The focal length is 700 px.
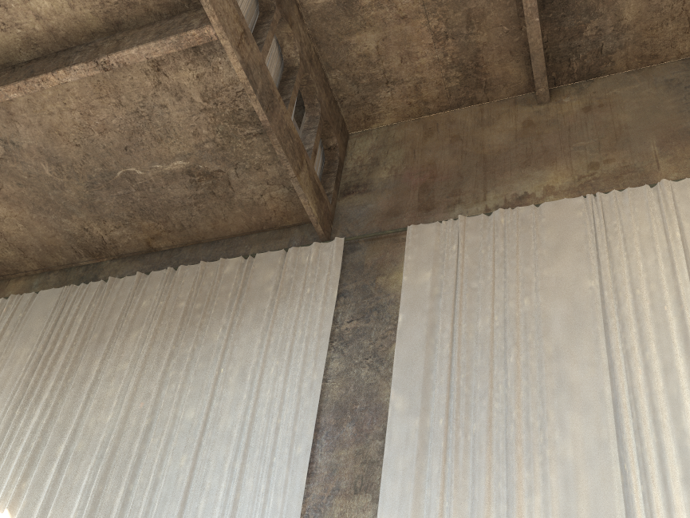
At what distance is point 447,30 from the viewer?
11357 mm

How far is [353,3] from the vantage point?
1125cm

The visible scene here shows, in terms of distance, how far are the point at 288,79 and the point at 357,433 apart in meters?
5.43

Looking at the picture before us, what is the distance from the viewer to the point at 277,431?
8.56m

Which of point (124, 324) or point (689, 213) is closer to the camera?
point (689, 213)

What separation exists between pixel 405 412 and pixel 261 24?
575 cm

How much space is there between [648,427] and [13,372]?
9.43 metres

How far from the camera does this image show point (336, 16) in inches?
450

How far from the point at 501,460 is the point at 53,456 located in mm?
6227

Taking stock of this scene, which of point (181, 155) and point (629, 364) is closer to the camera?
point (629, 364)

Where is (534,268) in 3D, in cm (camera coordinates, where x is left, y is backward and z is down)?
(-243, -904, 13)

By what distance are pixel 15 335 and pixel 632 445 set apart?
387 inches

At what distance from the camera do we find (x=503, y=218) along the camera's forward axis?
982cm

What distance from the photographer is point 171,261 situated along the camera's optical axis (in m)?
12.1

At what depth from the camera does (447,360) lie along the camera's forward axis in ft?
27.5

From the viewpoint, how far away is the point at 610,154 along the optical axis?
33.6 feet

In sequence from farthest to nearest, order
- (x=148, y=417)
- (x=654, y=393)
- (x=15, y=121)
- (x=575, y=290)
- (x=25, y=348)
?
(x=25, y=348)
(x=15, y=121)
(x=148, y=417)
(x=575, y=290)
(x=654, y=393)

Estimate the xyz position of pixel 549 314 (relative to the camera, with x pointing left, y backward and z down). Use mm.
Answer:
(-2466, -8409, 672)

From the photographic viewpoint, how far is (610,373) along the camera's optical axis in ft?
25.0

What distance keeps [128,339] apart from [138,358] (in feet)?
1.68

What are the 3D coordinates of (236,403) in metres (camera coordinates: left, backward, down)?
(1.43, -9.11, 1.90)

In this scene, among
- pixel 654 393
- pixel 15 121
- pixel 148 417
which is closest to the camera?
pixel 654 393

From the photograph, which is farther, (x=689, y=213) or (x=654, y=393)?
(x=689, y=213)
